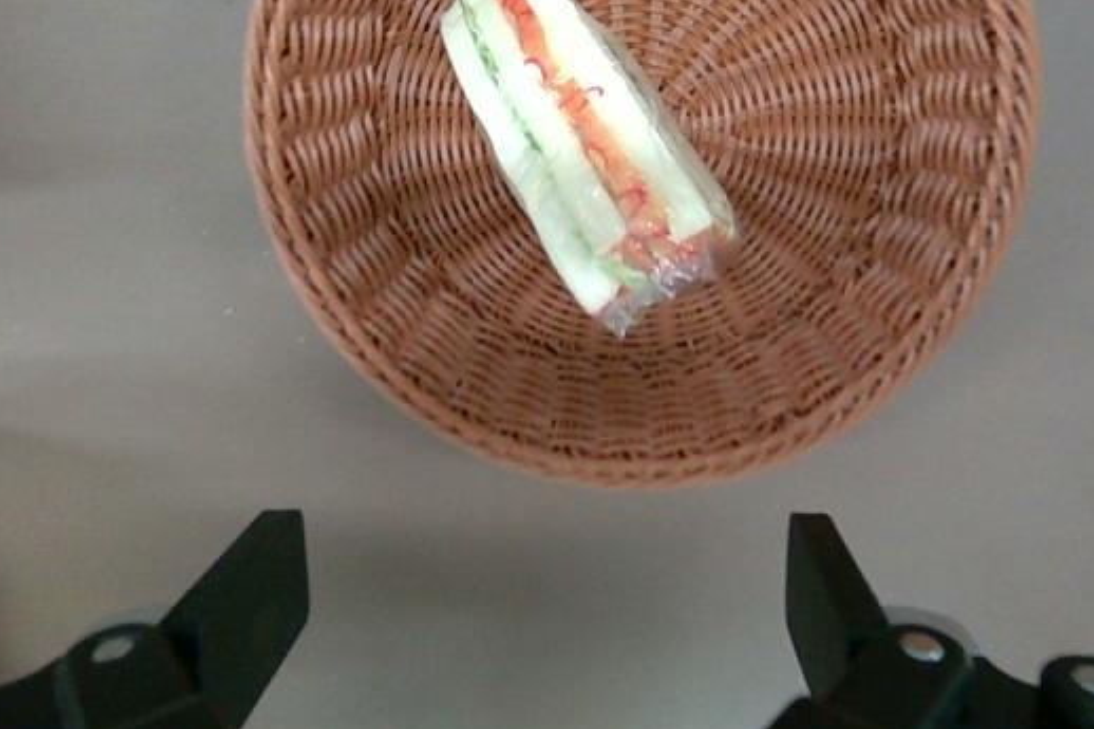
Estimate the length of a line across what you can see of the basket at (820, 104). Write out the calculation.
Real size ≈ 29.0 cm
Edges: (246, 115), (1035, 115)
Size in the image = 1035 − 246 = 789 px
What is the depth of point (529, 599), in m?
0.43
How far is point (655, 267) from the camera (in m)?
0.24
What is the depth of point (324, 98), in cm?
32.1
